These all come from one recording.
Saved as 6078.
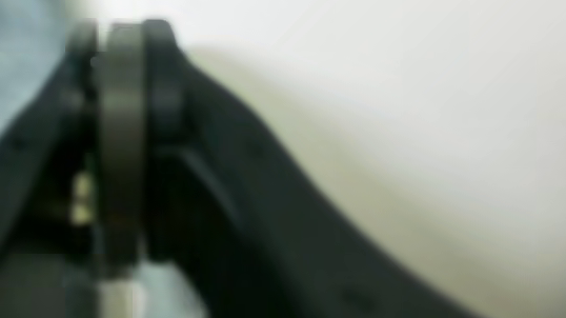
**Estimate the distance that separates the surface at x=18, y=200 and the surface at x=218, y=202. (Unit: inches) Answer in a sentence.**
The 3D distance between the surface at x=18, y=200 and the surface at x=218, y=202 comes to 1.0 inches.

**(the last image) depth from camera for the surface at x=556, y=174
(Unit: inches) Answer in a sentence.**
The camera sees the surface at x=556, y=174 at a depth of 4.8 inches.

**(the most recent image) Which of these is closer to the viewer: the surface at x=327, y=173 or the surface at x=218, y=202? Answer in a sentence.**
Of the surface at x=327, y=173 and the surface at x=218, y=202, nearest the camera position is the surface at x=218, y=202.

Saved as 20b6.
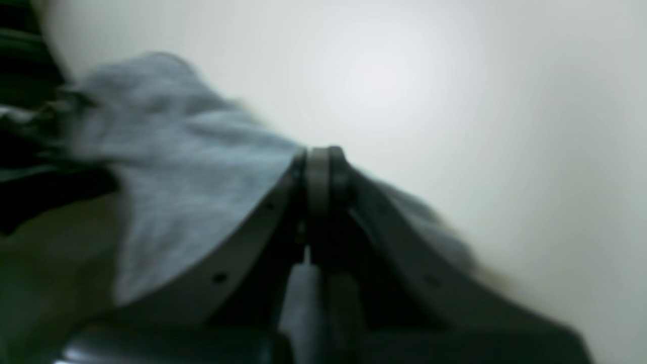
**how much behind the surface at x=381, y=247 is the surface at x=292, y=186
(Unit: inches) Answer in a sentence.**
Behind the surface at x=381, y=247, at a greater camera distance, sits the surface at x=292, y=186, by 1.0 inches.

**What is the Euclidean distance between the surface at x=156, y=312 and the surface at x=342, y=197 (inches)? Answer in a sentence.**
The surface at x=156, y=312 and the surface at x=342, y=197 sit about 2.4 inches from each other.

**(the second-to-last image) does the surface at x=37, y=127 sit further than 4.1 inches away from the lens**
No.

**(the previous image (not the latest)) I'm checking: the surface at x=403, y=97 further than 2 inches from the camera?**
Yes.

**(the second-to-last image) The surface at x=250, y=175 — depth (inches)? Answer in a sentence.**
The surface at x=250, y=175 sits 3.1 inches from the camera.

